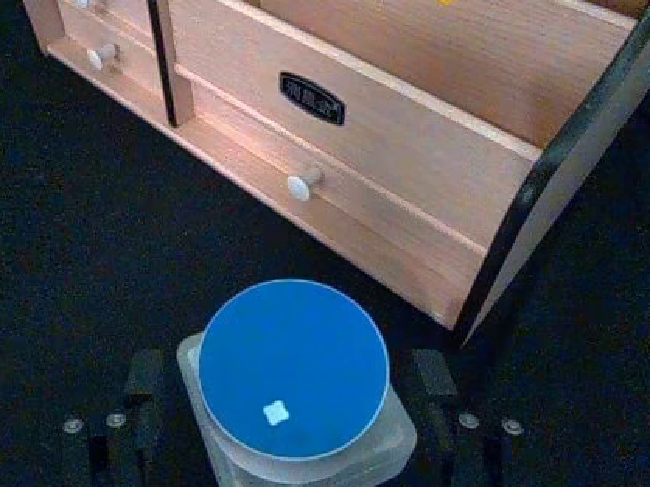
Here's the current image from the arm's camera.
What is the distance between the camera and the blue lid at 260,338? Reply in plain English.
The blue lid at 260,338 has a depth from the camera of 16.5 centimetres.
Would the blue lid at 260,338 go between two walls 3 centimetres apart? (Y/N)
N
